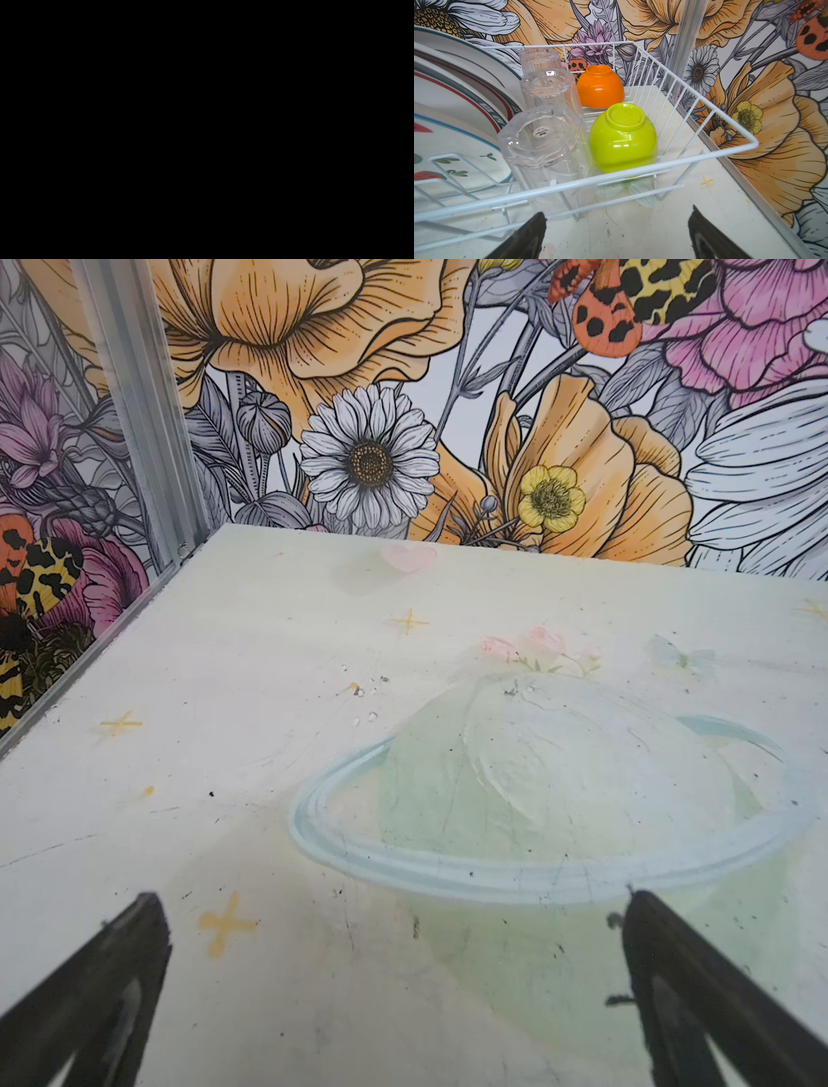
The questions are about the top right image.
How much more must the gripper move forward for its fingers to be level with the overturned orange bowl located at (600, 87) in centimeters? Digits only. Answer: 24.5
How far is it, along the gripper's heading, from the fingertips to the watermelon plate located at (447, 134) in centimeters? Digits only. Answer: 5.2
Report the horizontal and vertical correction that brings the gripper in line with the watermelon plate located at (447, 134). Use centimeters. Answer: left: 14.4, up: 3.4
